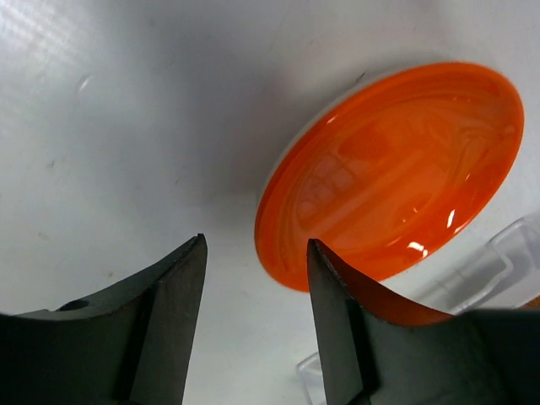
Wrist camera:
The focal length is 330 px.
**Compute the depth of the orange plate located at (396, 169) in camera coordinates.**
About 18.4cm

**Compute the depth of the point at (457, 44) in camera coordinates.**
About 15.2cm

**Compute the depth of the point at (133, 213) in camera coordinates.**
About 16.2cm

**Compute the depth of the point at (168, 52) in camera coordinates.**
About 12.1cm

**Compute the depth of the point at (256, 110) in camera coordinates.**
About 14.5cm

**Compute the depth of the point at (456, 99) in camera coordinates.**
About 15.5cm

